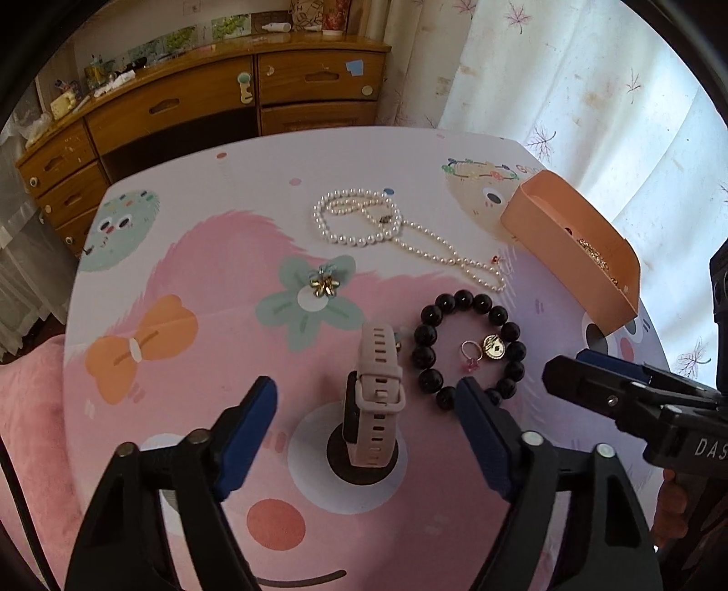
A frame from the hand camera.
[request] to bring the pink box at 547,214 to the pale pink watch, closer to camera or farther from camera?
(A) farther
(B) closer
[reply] B
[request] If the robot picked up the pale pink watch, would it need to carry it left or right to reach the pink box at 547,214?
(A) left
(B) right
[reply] B
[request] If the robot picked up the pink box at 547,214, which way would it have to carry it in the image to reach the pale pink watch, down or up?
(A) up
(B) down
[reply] B
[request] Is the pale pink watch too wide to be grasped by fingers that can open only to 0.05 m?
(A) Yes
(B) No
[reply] B
